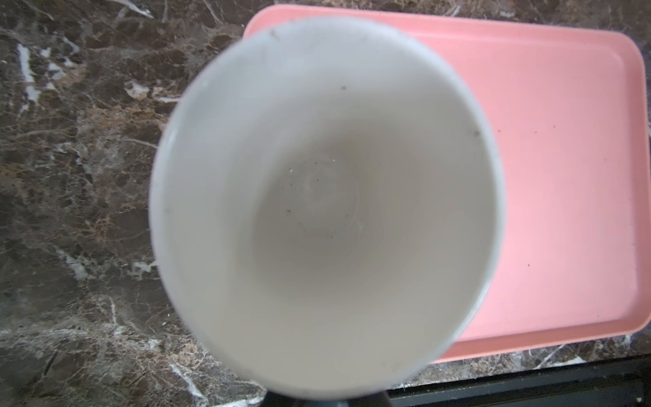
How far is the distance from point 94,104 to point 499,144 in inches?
13.28

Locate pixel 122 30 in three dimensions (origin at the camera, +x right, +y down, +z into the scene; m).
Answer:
(-0.153, -0.124, 0.173)

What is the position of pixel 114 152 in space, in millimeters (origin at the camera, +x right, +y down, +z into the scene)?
(-156, -36, 171)

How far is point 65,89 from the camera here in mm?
167

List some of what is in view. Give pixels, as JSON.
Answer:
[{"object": "light blue cup", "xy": [323, 211]}]

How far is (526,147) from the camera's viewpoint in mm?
215

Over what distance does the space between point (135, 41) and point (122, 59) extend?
0.053ft

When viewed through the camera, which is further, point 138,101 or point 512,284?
point 512,284

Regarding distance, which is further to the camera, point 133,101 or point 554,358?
point 554,358

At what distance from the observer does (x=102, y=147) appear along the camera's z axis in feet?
0.556

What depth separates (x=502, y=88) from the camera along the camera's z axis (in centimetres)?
21.3

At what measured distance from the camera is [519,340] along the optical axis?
205 mm

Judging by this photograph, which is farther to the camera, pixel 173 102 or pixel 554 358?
pixel 554 358

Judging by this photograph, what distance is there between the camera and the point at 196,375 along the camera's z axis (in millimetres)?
177

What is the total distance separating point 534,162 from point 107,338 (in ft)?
1.268

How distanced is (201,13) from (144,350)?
0.248m

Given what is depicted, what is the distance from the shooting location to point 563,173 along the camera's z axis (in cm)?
22.0

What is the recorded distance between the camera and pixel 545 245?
0.708 ft
